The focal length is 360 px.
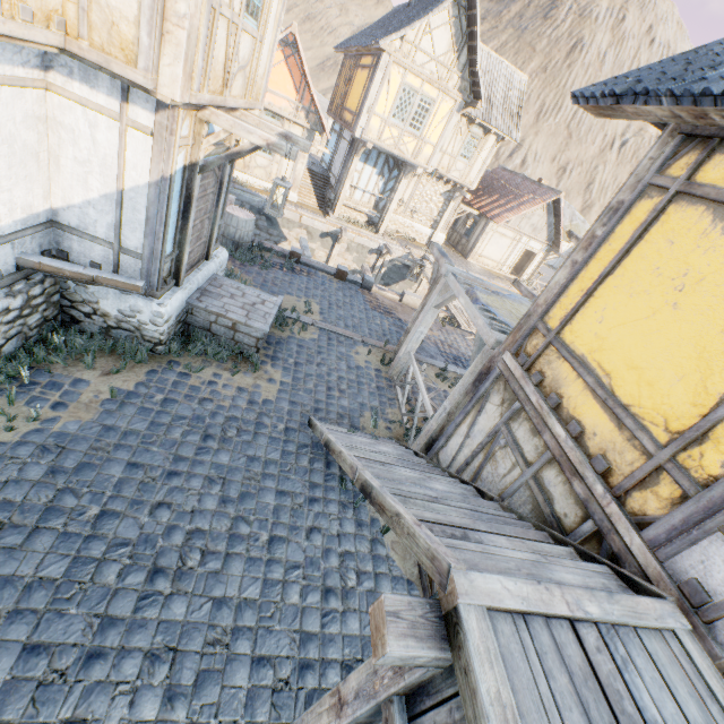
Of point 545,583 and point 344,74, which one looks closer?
point 545,583

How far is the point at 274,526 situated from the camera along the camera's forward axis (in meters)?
4.93

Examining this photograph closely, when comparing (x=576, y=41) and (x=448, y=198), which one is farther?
(x=576, y=41)

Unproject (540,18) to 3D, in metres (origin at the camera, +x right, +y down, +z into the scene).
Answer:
(36.15, -69.65, 73.44)

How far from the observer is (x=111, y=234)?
5527 mm

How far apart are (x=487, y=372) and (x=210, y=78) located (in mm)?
5434

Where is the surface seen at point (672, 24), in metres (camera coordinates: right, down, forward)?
(65.68, -71.42, 76.56)

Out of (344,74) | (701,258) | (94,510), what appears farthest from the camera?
(344,74)

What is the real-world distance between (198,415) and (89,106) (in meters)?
4.38

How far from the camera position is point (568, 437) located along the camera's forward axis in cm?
363

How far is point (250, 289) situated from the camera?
8188 mm

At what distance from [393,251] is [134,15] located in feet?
50.2

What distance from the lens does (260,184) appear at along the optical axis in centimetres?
1770

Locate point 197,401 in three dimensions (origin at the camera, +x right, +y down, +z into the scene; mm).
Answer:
(-2760, 654, 6070)

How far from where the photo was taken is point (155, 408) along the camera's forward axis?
562 centimetres

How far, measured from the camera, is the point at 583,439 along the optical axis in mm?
3541

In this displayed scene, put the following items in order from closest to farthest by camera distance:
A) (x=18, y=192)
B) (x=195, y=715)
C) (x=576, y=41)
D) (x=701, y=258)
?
(x=701, y=258), (x=195, y=715), (x=18, y=192), (x=576, y=41)

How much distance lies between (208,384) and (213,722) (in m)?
4.51

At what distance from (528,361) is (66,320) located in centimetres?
729

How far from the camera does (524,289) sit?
31.2 ft

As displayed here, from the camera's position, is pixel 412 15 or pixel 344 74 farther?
pixel 344 74

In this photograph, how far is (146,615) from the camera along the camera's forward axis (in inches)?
145

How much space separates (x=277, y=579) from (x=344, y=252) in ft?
55.1
